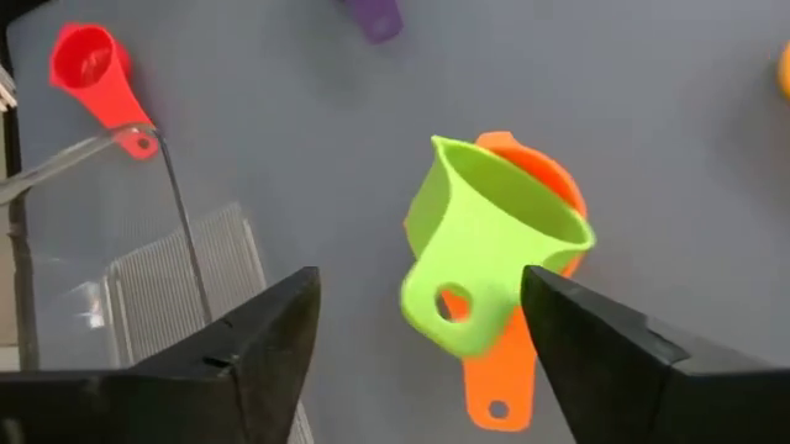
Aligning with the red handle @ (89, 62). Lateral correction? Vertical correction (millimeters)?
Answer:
Left: 282 millimeters, up: 66 millimeters
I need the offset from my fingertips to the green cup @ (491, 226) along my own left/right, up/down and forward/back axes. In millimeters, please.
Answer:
Right: 19 millimeters, up: 12 millimeters, forward: 19 millimeters
